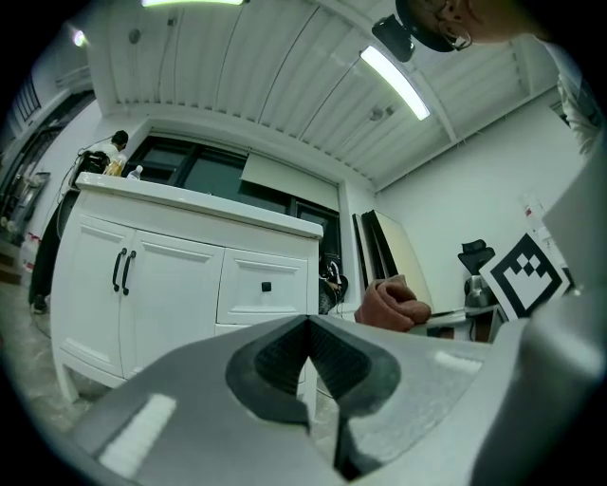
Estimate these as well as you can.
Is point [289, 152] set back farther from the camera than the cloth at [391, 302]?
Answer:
yes
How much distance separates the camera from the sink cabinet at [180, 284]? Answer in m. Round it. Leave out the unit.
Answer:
0.3
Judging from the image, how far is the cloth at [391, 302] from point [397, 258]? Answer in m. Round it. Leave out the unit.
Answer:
2.0
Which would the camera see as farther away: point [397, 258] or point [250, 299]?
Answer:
point [397, 258]
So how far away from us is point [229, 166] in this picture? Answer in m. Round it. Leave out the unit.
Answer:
1.9
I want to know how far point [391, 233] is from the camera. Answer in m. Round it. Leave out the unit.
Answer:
2.0
